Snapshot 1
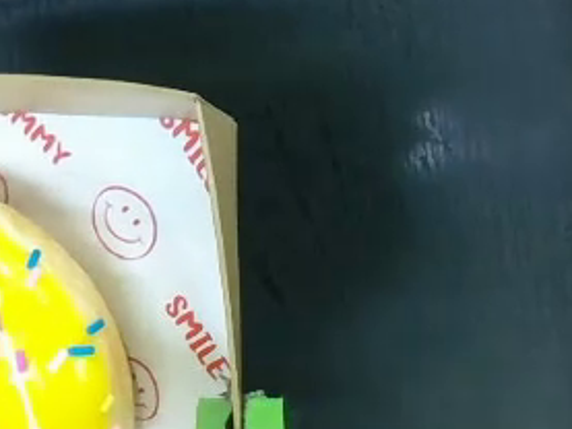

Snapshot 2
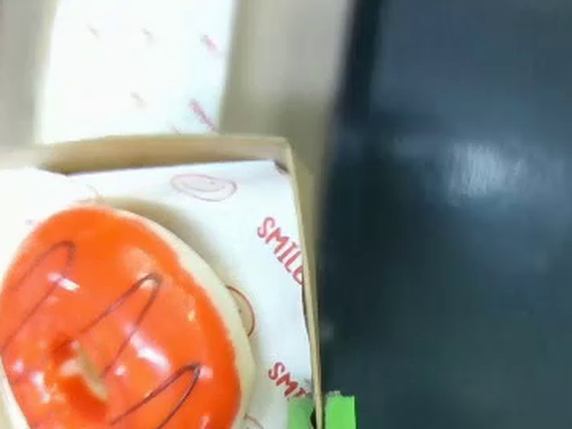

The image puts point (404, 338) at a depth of 0.364 m.
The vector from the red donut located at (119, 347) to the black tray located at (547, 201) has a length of 0.287 m.
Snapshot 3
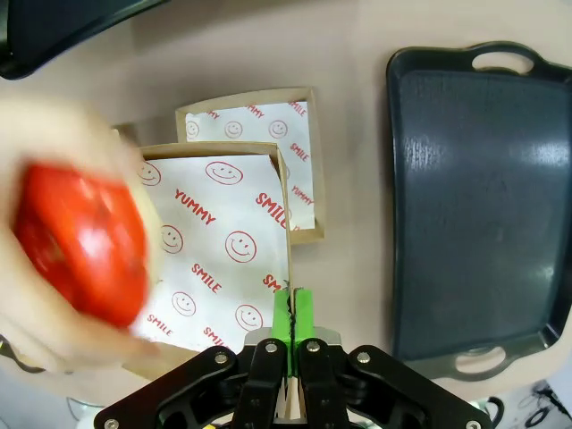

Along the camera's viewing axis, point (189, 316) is 0.172 m out.
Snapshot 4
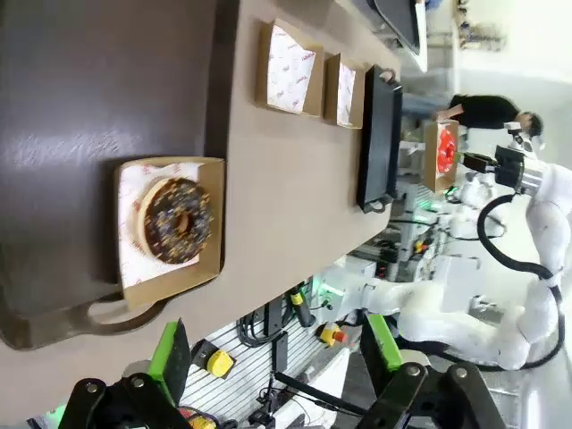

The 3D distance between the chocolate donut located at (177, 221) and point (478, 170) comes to 0.612 m.
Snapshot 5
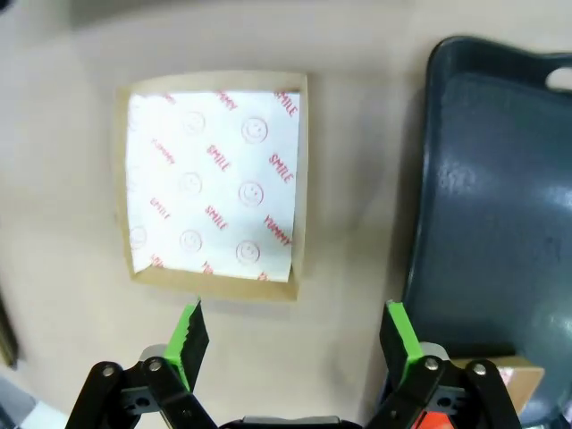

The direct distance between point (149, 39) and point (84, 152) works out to 0.110 m.
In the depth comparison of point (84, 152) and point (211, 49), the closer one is point (211, 49).
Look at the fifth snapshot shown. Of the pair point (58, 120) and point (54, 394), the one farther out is point (54, 394).
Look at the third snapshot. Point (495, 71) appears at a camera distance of 0.272 m.
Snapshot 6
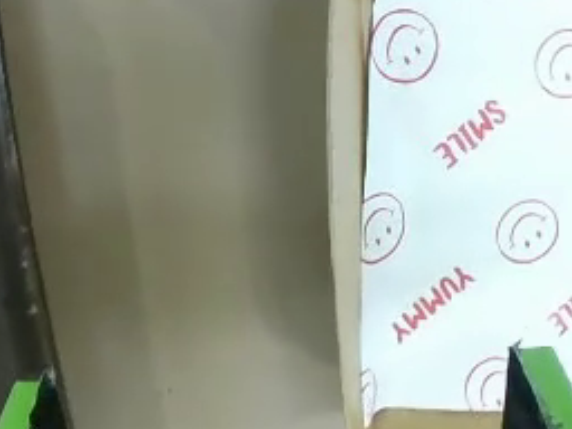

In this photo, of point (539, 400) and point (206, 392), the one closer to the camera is point (539, 400).
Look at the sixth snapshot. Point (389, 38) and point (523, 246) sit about 0.067 m from each other.
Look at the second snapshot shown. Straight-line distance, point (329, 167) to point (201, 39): 0.118 m.
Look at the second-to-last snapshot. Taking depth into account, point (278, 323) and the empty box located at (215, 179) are 0.124 m apart.
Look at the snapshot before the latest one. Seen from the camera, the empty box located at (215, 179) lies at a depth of 0.222 m.
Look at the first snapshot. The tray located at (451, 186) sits 0.264 m from the camera.
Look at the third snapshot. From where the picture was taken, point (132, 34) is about 0.289 m away.
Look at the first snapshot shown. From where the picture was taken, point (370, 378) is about 0.283 m away.
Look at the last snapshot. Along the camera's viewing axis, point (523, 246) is 0.208 m out.
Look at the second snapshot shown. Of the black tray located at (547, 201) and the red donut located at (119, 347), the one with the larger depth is the black tray.
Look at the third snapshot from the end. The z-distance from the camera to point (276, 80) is 0.463 m.
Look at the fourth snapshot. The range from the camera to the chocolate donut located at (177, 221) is 0.325 m.
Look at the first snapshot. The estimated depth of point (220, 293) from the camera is 0.160 m.
